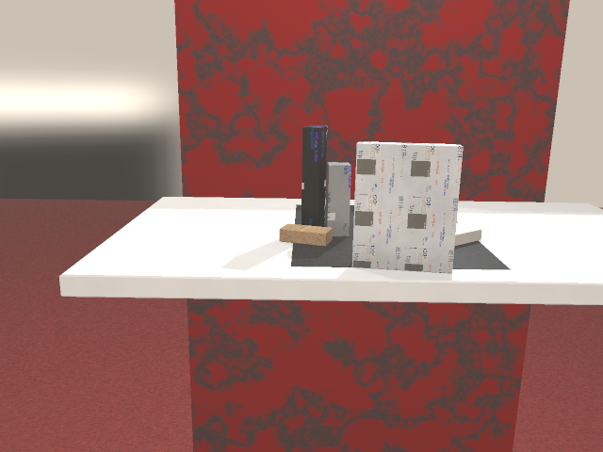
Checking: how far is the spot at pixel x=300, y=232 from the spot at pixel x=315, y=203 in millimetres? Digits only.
71
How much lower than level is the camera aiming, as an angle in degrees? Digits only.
14
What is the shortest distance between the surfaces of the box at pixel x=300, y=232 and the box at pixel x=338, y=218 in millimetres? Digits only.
17
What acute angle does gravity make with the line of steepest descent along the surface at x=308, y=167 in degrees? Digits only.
0
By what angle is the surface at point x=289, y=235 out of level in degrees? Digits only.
90
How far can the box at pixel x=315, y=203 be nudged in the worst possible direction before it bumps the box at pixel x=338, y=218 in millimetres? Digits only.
7
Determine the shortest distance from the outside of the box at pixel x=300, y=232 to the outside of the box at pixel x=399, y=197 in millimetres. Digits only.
80
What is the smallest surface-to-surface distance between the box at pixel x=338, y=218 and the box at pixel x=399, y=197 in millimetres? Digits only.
129
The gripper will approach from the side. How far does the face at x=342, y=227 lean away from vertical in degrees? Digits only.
0
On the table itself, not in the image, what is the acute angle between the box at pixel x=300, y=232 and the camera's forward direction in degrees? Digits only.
72
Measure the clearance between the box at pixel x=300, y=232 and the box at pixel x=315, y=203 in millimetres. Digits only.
26
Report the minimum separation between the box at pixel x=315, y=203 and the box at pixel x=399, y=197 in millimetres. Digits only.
148
